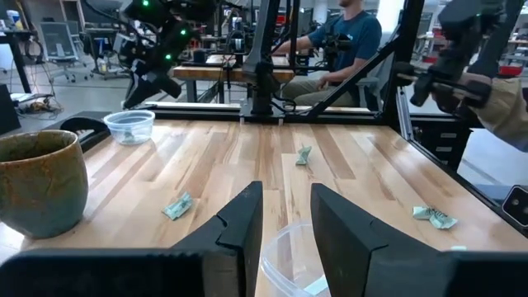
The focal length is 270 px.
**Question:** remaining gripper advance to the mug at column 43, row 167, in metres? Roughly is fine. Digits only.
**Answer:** 0.16

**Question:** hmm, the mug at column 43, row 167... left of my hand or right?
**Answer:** left

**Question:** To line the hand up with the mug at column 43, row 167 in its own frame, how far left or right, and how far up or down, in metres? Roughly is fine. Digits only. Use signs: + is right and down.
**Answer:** (-0.25, 0.06)

